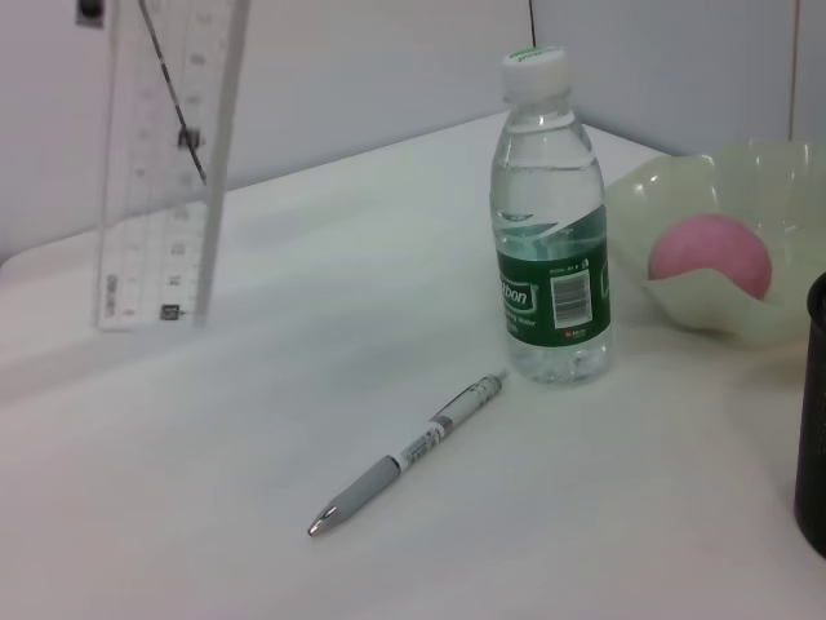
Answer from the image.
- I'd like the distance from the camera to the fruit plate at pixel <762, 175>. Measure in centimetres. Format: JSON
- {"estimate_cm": 54.6}
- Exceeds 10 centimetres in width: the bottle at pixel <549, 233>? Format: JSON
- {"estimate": false}
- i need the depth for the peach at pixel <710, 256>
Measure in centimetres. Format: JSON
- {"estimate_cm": 44.1}
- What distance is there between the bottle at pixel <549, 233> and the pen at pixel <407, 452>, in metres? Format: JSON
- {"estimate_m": 0.134}
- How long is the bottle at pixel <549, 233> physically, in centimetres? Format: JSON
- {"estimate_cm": 18.1}
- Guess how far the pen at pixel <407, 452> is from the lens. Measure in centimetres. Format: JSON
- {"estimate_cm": 40.4}
